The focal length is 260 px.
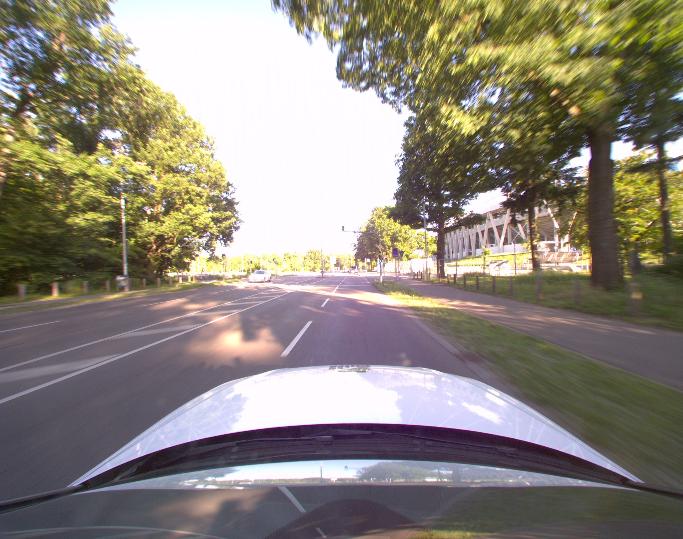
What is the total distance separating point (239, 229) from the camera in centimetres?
3036

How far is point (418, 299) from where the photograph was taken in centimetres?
1185

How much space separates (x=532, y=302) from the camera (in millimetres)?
9869

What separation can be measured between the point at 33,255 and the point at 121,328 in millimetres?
14414

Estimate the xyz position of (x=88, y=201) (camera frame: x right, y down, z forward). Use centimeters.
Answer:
(-2010, -513, 1995)

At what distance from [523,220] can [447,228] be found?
6.70 metres

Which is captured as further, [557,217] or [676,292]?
[557,217]

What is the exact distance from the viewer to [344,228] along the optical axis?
2709 centimetres

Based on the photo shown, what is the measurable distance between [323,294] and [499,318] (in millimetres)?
9790

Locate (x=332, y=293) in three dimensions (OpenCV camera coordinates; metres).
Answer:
(-0.88, 1.58, 16.43)

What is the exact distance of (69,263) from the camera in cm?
1768

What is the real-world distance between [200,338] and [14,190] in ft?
70.6

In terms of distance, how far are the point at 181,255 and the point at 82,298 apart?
12.6m

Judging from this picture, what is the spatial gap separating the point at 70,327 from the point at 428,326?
9.55 m

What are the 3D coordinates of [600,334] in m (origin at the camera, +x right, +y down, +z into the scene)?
(5.27, 1.36, 5.29)

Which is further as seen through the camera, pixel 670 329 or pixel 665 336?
pixel 670 329

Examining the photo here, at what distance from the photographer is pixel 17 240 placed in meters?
14.5

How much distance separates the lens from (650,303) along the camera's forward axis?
7046 millimetres

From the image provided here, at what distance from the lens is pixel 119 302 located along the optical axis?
12.1m

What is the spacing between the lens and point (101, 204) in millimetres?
20120

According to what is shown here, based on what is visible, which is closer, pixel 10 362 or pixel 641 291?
pixel 10 362

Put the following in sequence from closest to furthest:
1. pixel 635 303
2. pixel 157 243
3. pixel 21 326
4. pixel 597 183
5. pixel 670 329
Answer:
pixel 670 329 < pixel 635 303 < pixel 21 326 < pixel 597 183 < pixel 157 243

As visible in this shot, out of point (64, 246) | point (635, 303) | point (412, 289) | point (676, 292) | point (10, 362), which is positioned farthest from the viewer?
point (64, 246)
